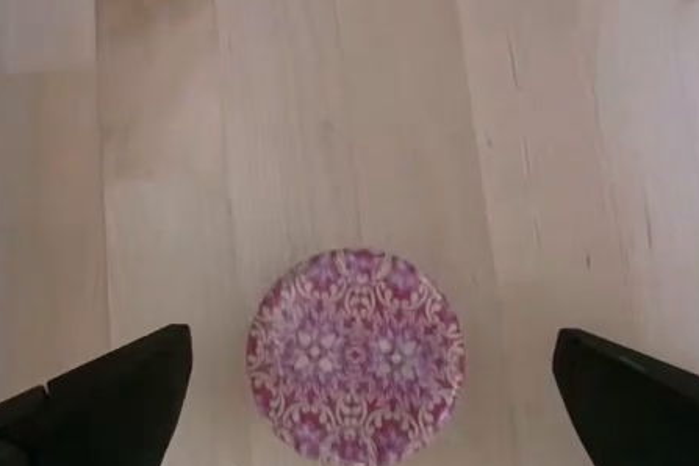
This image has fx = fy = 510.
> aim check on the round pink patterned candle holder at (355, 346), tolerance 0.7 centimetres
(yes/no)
no
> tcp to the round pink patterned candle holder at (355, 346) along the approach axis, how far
0.03 metres
